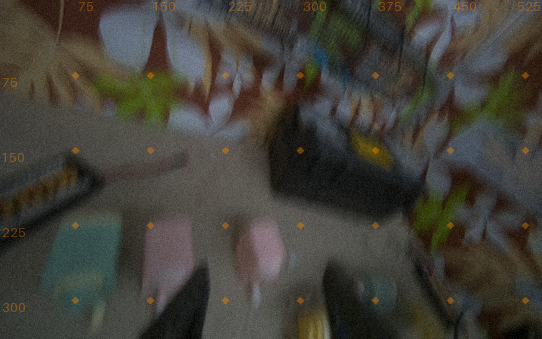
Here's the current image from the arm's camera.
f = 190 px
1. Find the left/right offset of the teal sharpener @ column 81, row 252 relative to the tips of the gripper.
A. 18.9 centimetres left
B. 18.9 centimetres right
A
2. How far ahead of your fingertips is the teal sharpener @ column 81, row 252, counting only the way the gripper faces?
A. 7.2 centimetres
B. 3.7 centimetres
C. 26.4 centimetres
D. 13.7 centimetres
A
